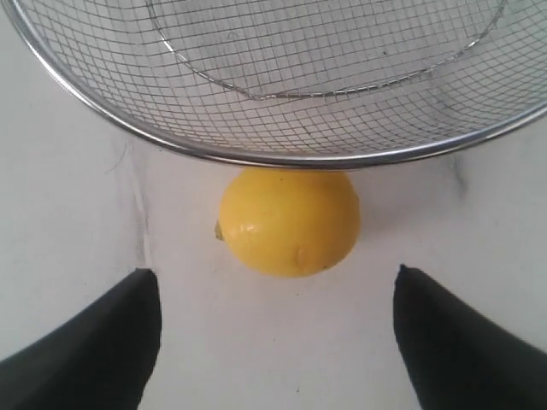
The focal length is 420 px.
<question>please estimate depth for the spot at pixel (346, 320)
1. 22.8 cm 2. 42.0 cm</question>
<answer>1.</answer>
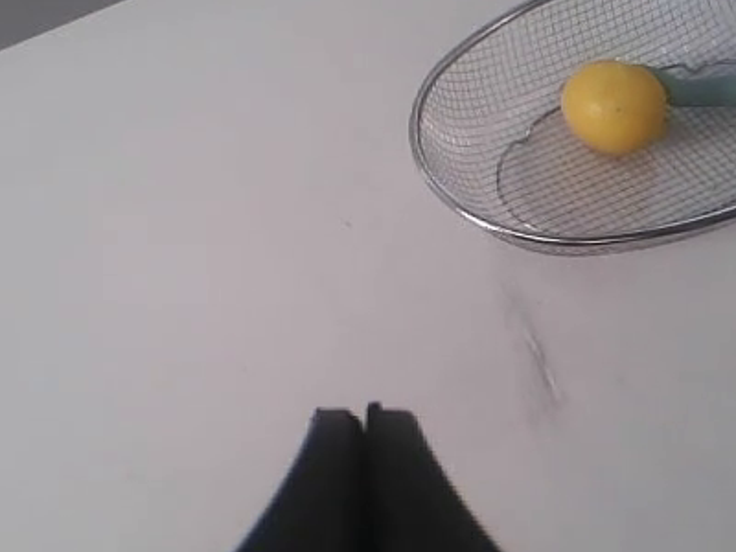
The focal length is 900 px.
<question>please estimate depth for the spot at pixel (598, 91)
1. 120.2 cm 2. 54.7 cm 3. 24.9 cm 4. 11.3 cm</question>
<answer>2.</answer>
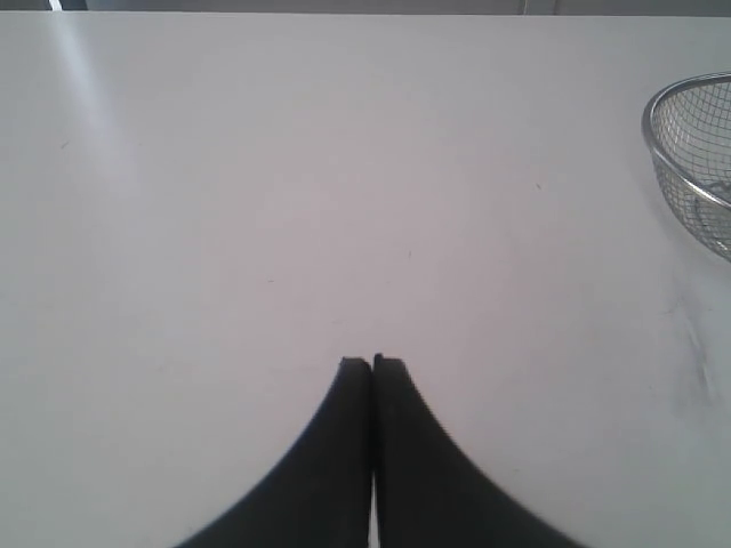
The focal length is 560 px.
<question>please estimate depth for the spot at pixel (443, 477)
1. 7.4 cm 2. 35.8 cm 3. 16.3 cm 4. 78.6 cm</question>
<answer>1.</answer>
